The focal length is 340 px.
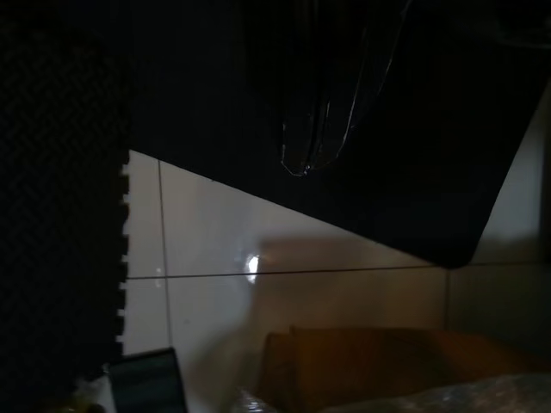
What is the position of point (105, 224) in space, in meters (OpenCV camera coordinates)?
(-0.280, 0.024, 0.553)

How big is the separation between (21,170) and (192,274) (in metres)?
0.303

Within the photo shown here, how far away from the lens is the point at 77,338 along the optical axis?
528mm

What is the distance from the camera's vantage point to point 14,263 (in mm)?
433

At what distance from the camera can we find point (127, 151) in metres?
0.577

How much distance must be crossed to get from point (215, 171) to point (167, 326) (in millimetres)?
297

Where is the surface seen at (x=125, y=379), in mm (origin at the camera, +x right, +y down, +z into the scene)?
(-274, 305, 607)

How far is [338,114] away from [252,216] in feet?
1.790

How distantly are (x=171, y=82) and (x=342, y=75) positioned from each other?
0.573 metres

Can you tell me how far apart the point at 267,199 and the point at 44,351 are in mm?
407

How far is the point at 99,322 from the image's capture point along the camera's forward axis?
563 mm

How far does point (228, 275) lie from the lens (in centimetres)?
62.6

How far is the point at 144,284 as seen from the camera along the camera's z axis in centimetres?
60.9

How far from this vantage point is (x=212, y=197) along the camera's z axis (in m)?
0.607

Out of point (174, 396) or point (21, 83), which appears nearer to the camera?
point (21, 83)

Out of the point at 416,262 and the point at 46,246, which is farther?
the point at 416,262

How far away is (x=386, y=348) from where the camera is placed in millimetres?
472

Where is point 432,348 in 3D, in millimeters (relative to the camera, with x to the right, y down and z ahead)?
(217, 194, 474)

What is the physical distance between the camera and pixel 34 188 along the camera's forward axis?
0.445 metres

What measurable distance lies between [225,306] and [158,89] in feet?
1.312

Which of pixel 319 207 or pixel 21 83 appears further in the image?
pixel 319 207
